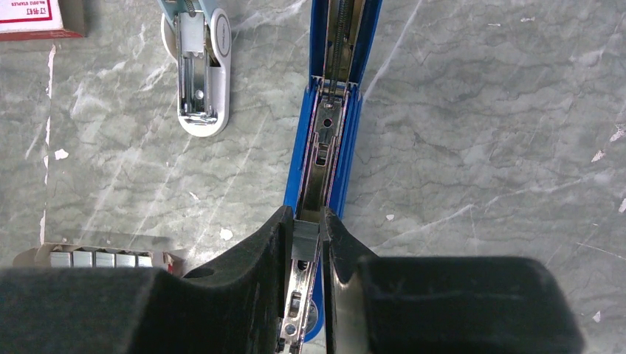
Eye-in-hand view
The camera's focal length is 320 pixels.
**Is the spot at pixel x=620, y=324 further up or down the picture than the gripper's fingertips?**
Down

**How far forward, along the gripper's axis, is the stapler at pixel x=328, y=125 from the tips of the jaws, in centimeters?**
About 3.7 cm

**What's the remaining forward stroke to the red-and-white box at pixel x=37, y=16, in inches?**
About 3.6 in

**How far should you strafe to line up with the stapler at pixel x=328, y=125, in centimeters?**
1.0 cm right

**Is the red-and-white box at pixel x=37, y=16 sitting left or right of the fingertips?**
Left

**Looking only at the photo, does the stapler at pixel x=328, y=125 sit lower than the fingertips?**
No

